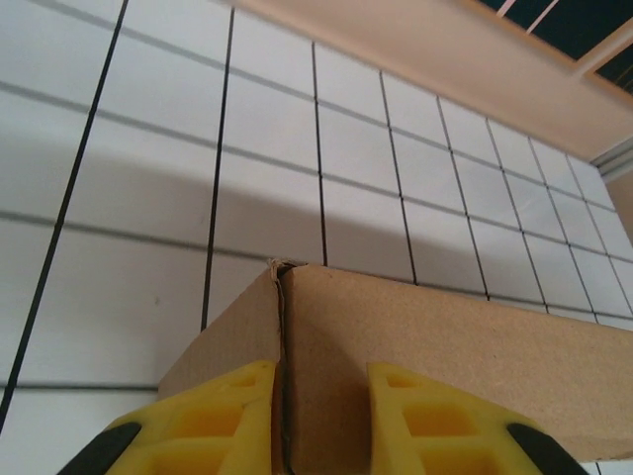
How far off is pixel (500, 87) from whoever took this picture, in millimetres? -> 596 mm
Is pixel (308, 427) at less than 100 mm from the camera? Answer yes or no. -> Yes
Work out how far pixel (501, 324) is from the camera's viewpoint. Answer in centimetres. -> 13.9 cm
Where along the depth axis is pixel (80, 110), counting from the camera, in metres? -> 0.296 m
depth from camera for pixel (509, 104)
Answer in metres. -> 0.624 m
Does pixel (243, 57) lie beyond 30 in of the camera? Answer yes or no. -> No
